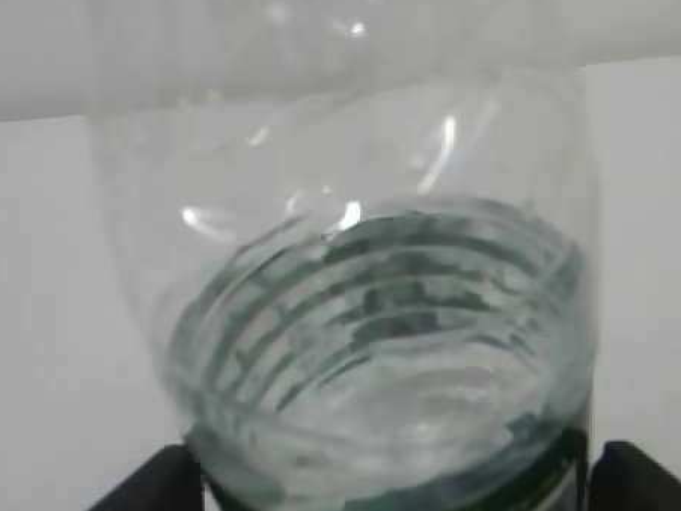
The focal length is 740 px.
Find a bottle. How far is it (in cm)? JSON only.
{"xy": [348, 175], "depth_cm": 30.2}
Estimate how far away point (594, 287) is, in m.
0.221
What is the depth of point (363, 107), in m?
0.351
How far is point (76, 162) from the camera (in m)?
0.355
